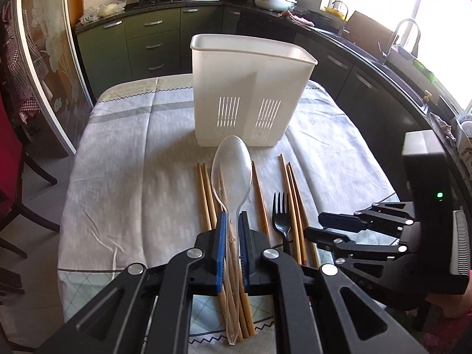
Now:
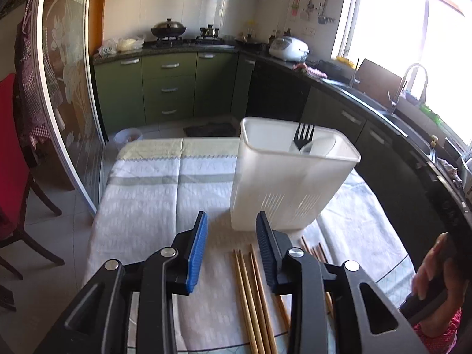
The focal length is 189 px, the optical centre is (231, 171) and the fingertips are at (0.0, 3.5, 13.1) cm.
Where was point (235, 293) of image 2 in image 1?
[197, 207]
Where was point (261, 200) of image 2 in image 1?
[217, 105]
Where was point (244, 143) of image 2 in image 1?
[191, 47]
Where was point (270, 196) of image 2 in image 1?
[225, 100]
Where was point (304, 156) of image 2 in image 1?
[252, 53]
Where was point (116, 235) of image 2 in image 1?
[92, 164]
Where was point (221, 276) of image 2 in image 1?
[184, 189]
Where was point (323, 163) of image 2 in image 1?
[273, 62]
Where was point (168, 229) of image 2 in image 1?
[138, 150]
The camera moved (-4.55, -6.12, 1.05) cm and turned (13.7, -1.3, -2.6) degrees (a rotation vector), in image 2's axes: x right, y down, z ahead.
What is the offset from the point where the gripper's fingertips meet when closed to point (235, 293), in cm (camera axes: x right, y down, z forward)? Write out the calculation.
Same point in image 1: (197, 207)
Lens distortion: significant, but it mostly cancels in the depth
Without the rotation = (197, 207) rotated by (-13.7, 1.3, 2.6) degrees = (196, 255)
Shift in x = 196 − 235 = -39 px
Pixels from centre = 196 − 231 = -35 px
Depth = (focal length × move right − pixels from centre × move ahead) / shift = (189 × (-4.55) − (-35) × 1.05) / (-39) = (-859.95 − (-36.75)) / (-39) = -823.2 / (-39) = 21.1 cm
Right of the camera ≈ 0.5 cm
Down from the camera ≈ 16.1 cm
Offset = (right, down, depth) − fingertips = (0.5, 16.1, 21.1) − (0.0, 3.5, 13.1) = (0.5, 12.6, 8.0) cm
If I closed now, would that point be between the fingertips? no
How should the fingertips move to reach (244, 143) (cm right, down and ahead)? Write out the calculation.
Same point in image 1: (191, 47)
Lens distortion: too large to triangulate
Depth by eye ≈ 17.7 cm
Right of the camera = (x − centre x) × depth / focal length = (244 − 231) × 17.7 / 189 = 1.2 cm
Down from the camera = (y − centre y) × depth / focal length = (143 − 171) × 17.7 / 189 = -2.6 cm
Offset = (right, down, depth) − fingertips = (1.2, -2.6, 17.7) − (0.0, 3.5, 13.1) = (1.2, -6.1, 4.6) cm
If I closed now, would that point be between the fingertips? no
